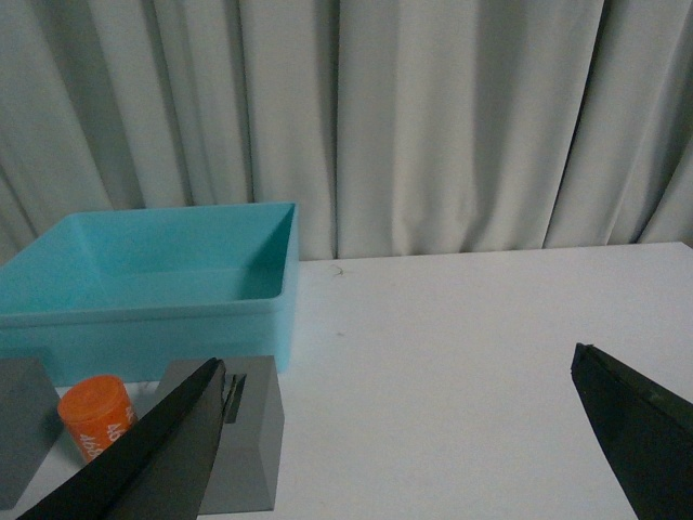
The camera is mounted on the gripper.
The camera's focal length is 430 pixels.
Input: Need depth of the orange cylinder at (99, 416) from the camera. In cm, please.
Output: 32.1 cm
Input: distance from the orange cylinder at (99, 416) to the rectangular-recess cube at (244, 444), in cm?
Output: 12.0 cm
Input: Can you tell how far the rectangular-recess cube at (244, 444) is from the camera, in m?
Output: 0.293 m
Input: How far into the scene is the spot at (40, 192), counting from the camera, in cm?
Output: 57.9 cm
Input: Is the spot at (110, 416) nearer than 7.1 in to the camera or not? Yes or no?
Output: no
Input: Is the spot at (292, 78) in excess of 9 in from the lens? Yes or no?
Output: yes
